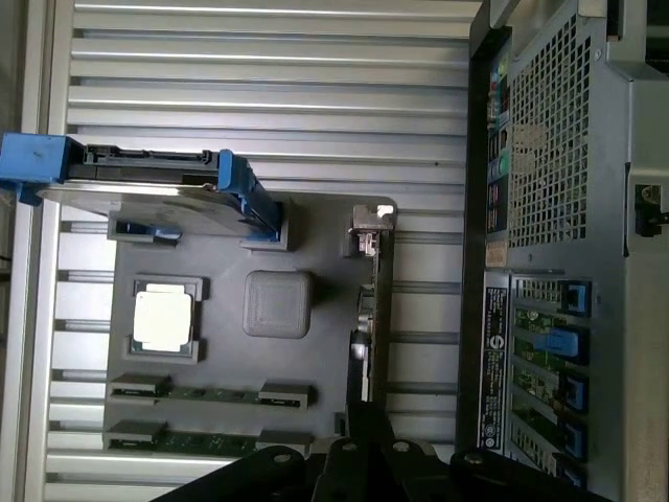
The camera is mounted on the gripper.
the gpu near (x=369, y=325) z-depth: 25 cm.
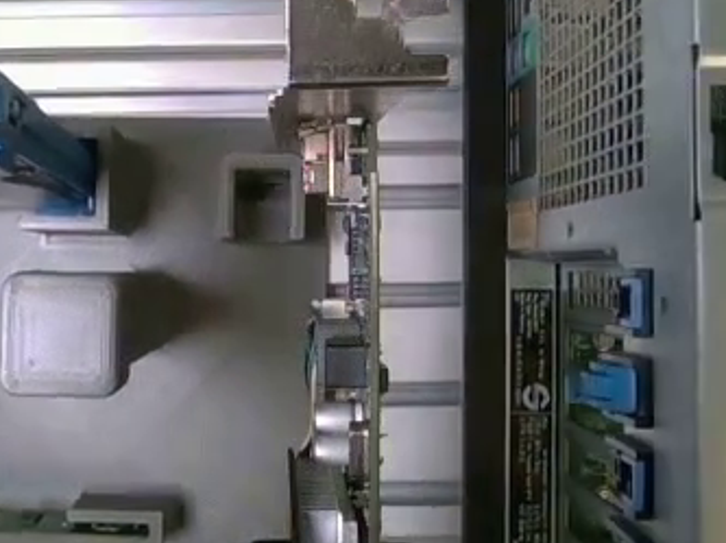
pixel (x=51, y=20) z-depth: 34 cm.
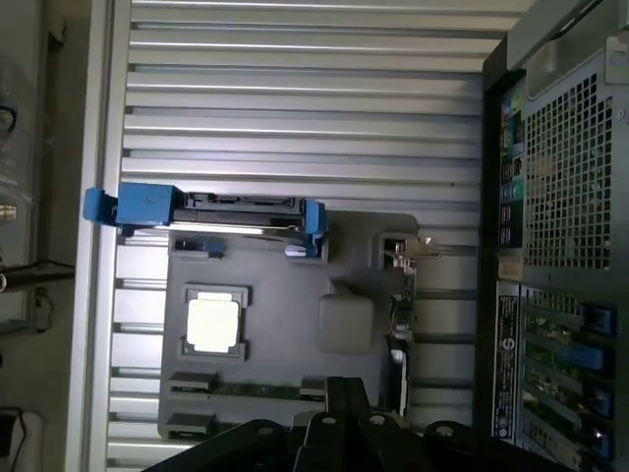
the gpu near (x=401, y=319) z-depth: 27 cm.
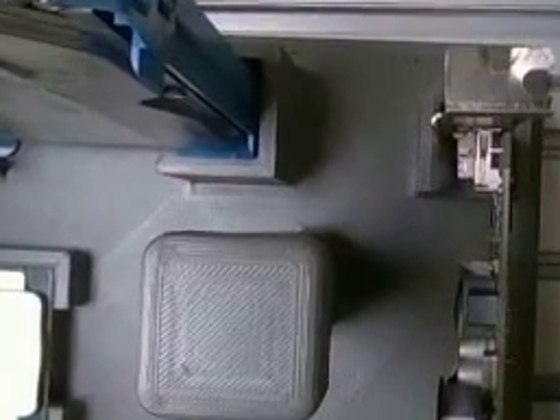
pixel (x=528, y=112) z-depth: 15 cm.
